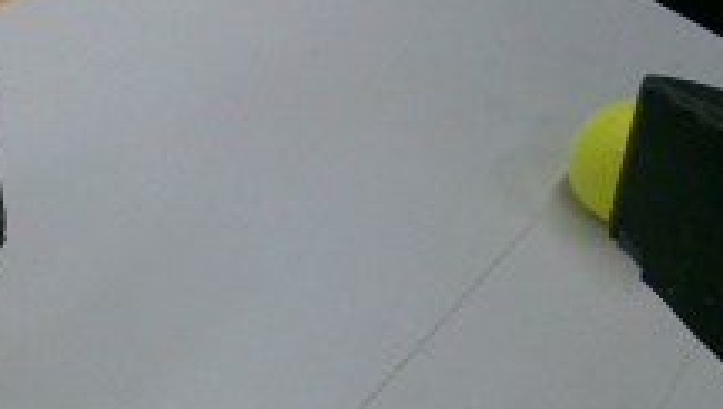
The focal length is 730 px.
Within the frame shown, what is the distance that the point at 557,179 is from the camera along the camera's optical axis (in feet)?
1.39

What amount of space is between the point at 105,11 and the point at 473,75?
23.0 centimetres

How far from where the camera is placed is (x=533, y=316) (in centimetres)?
35.5

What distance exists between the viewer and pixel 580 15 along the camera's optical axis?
551 millimetres

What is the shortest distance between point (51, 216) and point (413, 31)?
0.880 feet

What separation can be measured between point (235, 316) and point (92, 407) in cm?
7.0

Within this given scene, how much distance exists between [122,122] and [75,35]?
0.07 meters

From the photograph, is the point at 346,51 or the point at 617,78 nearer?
the point at 346,51

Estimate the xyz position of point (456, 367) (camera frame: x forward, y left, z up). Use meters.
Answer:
(0.325, -0.040, -0.070)

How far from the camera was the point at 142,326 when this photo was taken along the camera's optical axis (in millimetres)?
293

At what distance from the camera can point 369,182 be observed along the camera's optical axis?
38.2cm

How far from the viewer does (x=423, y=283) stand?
349mm

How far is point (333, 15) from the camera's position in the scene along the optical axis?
469 millimetres

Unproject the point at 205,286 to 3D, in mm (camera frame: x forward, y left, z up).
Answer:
(314, 69, -36)

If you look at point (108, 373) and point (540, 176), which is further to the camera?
point (540, 176)

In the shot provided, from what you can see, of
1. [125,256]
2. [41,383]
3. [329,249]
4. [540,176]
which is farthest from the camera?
[540,176]

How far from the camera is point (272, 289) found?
0.32 metres
